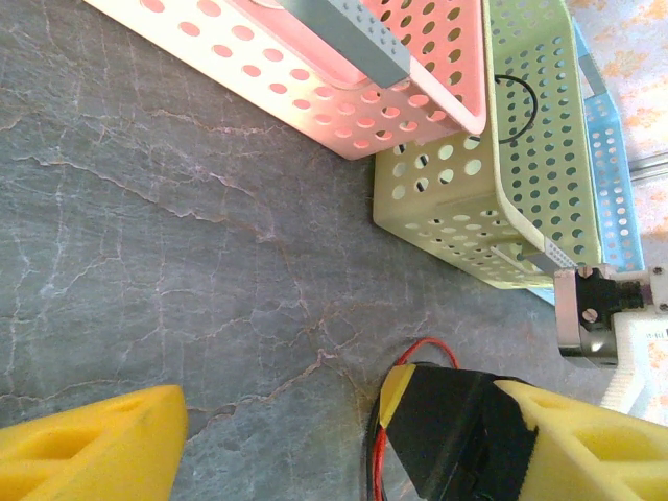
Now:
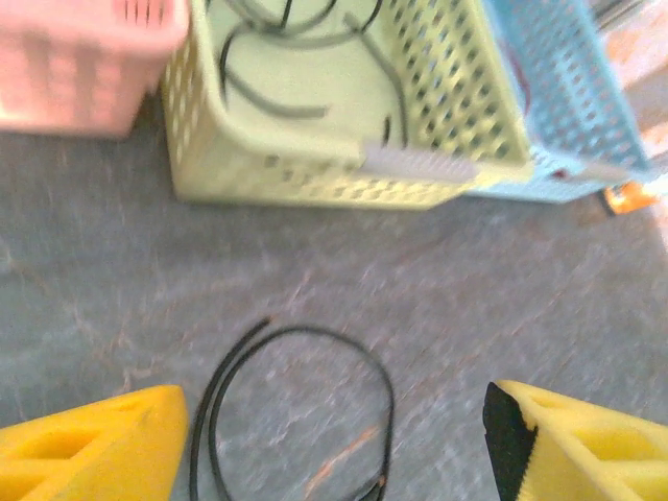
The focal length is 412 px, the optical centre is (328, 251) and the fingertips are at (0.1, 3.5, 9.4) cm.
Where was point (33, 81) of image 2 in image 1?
[354, 110]
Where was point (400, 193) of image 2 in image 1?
[507, 271]
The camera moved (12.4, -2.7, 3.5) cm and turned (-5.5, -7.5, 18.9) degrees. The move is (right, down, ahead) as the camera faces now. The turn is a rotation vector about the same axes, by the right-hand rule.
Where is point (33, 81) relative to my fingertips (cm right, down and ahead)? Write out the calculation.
In image 1: (354, 110)
Lens distortion: small
Corrected for the turn = (354, 110) rotated by (5.5, 7.5, -18.9) degrees = (354, 53)
Parallax in x = 354 - 33 = 321 px
Pixels from centre = 354 - 328 = 26 px
Depth = (focal length * move right - pixels from centre * move ahead) / parallax = (412 * 12.4 - 26 * 3.5) / 321 = (5108.8 - 91) / 321 = 5017.8 / 321 = 15.6 cm
Right of the camera = (x - centre x) * depth / focal length = (33 - 328) * 15.6 / 412 = -11.2 cm
Down from the camera = (y - centre y) * depth / focal length = (81 - 251) * 15.6 / 412 = -6.4 cm
From the fingertips = (right, down, depth) - fingertips = (-11.2, -6.4, 15.6) - (0.1, 3.5, 9.4) = (-11.3, -9.9, 6.2) cm
Between the fingers? no
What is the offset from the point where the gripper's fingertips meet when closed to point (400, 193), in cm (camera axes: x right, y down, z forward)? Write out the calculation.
In image 1: (507, 271)
Lens distortion: small
Corrected for the turn = (507, 271) rotated by (5.5, 7.5, -18.9) degrees = (566, 159)
Parallax in x = 566 - 400 = 166 px
Pixels from centre = 566 - 328 = 238 px
Depth = (focal length * move right - pixels from centre * move ahead) / parallax = (412 * 12.4 - 238 * 3.5) / 166 = (5108.8 - 833) / 166 = 4275.8 / 166 = 25.8 cm
Right of the camera = (x - centre x) * depth / focal length = (400 - 328) * 25.8 / 412 = 4.5 cm
Down from the camera = (y - centre y) * depth / focal length = (193 - 251) * 25.8 / 412 = -3.6 cm
From the fingertips = (right, down, depth) - fingertips = (4.5, -3.6, 25.8) - (0.1, 3.5, 9.4) = (4.4, -7.1, 16.4) cm
Between the fingers? no
